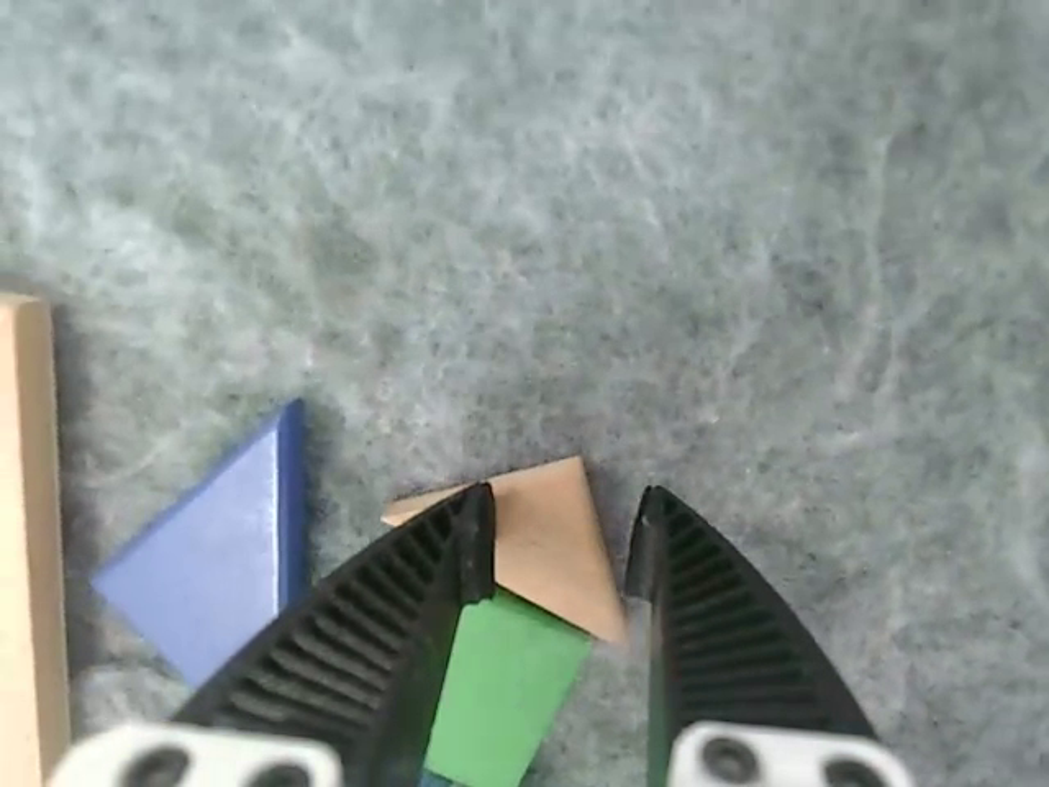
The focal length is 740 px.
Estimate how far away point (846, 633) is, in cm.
13.4
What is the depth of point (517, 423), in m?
0.127
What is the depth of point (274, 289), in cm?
12.1
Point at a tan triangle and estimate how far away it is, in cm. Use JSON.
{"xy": [549, 543], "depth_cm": 12.5}
